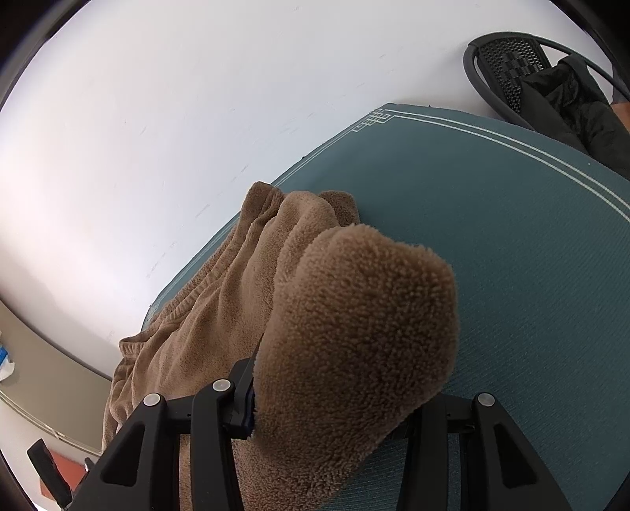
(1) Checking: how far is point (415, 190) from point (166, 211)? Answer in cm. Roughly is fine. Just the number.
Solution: 53
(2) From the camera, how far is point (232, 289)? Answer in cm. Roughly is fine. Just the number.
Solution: 22
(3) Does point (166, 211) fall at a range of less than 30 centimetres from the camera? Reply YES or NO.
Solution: NO
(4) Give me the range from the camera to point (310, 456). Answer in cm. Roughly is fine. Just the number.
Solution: 7
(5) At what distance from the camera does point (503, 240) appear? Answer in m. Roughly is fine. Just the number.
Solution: 0.13
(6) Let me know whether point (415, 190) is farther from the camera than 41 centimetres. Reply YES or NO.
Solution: NO
